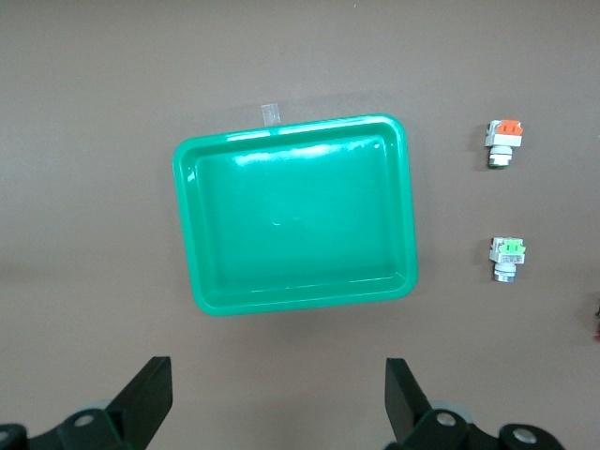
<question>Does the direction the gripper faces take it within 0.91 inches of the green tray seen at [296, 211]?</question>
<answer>nope</answer>
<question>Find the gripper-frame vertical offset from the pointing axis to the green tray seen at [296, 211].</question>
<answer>Shift 55 millimetres up.</answer>
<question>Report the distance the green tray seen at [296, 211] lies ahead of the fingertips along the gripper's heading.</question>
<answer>It's 387 millimetres.</answer>
